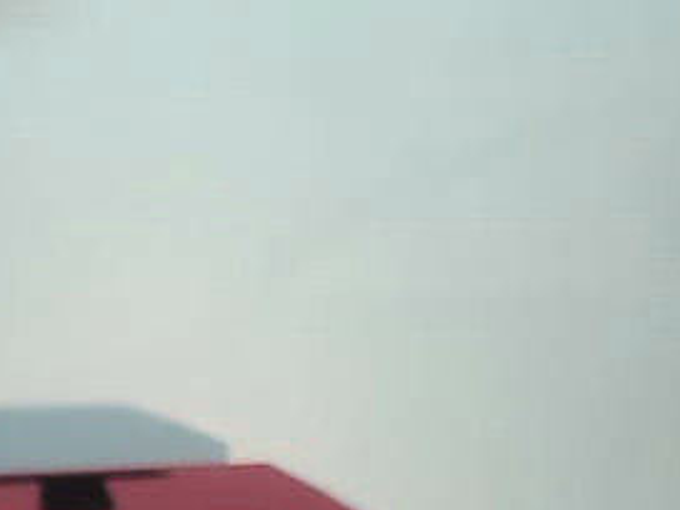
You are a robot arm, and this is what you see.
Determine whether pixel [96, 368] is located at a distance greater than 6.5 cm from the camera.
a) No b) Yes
b
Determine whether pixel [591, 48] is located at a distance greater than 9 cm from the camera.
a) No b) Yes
b
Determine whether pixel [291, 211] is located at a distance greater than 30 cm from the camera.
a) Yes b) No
b
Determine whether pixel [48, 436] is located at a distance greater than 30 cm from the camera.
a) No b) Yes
a
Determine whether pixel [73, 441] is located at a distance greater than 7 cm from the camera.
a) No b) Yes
b
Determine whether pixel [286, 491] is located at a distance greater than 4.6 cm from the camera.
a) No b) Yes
b
